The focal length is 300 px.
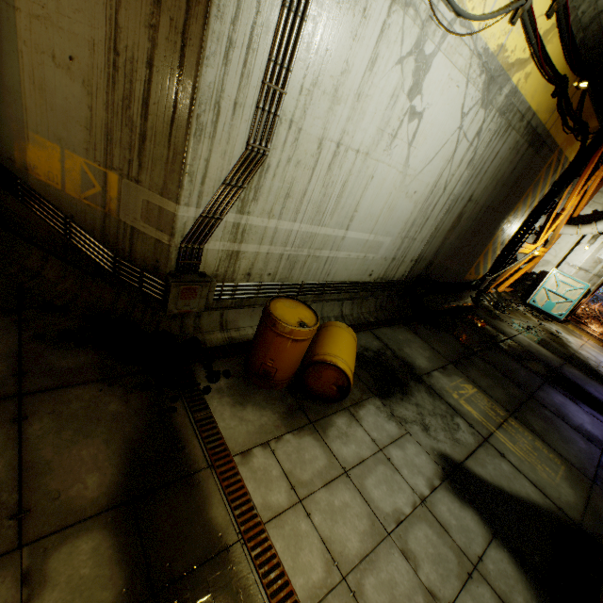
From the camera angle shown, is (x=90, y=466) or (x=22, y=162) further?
(x=22, y=162)

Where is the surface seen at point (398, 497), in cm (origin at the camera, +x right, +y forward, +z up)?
(121, 377, -245)

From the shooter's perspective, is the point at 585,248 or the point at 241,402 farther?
the point at 585,248

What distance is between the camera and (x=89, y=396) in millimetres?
3426

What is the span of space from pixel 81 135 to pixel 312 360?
13.3 ft

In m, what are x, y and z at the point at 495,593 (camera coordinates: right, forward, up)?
(2.08, 3.24, -3.14)

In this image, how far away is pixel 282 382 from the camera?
14.5ft

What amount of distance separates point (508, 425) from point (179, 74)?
25.0 ft

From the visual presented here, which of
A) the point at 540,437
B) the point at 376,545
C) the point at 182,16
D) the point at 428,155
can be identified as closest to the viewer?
the point at 182,16

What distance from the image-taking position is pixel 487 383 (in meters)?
6.97

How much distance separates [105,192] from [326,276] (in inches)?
150

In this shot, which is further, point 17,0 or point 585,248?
point 585,248

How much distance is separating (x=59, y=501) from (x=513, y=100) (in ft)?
30.0

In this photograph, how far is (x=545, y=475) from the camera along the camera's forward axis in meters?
5.09

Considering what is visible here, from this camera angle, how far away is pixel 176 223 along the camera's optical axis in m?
3.69

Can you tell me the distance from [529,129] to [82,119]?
8789mm

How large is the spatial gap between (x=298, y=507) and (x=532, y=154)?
31.9ft

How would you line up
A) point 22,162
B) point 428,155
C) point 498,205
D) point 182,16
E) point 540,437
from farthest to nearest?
point 498,205
point 540,437
point 428,155
point 22,162
point 182,16

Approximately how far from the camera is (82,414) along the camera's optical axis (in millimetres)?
3242

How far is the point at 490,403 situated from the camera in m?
6.32

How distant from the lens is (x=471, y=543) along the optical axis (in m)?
3.62

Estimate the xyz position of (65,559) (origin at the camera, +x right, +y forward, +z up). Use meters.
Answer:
(-1.82, 2.32, -1.98)

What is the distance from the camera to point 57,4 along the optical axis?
10.2 ft
